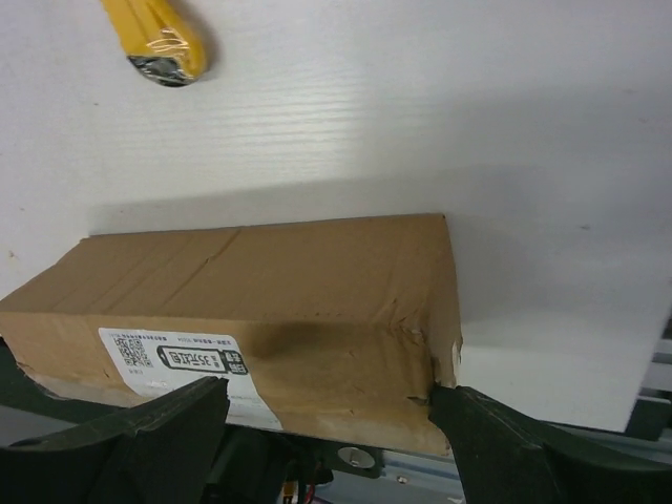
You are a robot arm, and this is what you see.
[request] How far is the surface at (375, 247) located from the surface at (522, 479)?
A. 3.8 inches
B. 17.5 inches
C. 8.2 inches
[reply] A. 3.8 inches
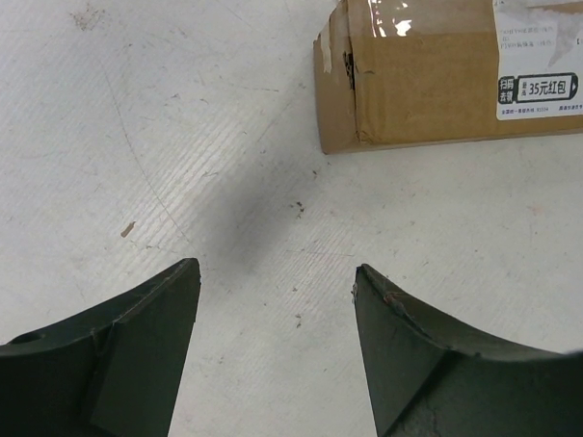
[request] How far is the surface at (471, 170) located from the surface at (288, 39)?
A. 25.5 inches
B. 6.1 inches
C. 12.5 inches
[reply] B. 6.1 inches
